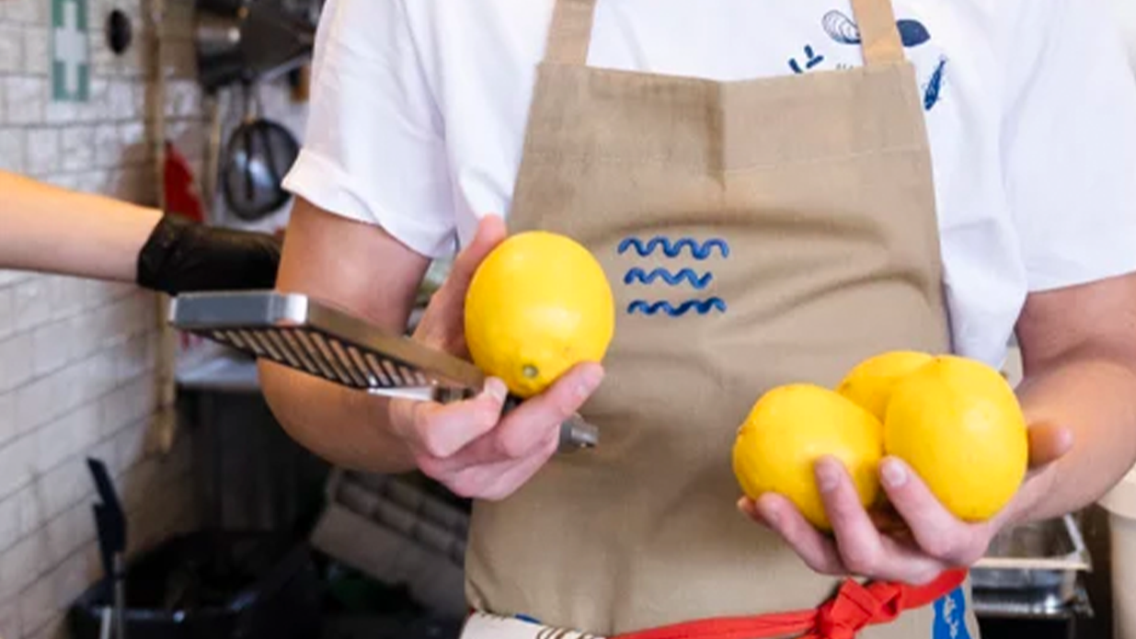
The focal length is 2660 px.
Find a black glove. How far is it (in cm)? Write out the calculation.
Position in the image: (206, 258)
Opposite edges: (139, 256), (280, 259)
Size in the image = √((280 − 139)² + (259 − 256)²) = 141 px
Physical size ≈ 10.5 cm
Distance = focal length × physical size ÷ size in the image = 2660 × 10.5 ÷ 141 = 198.1 cm
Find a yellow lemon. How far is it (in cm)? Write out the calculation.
Position in the image: (537, 311)
Opposite edges: (502, 379), (573, 241)
Size in the image = √((573 − 502)² + (379 − 241)²) = 155 px
Physical size ≈ 8.1 cm
Distance = focal length × physical size ÷ size in the image = 2660 × 8.1 ÷ 155 = 139.0 cm
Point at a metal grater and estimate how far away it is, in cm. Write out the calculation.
Position in the image: (342, 351)
Opposite edges: (175, 299), (597, 435)
Size in the image = √((597 − 175)² + (435 − 299)²) = 443 px
Physical size ≈ 20.3 cm
Distance = focal length × physical size ÷ size in the image = 2660 × 20.3 ÷ 443 = 121.9 cm
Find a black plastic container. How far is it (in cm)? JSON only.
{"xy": [203, 625], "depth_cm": 275.4}
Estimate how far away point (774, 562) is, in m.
1.542
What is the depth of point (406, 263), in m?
1.547
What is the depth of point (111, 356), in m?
2.975
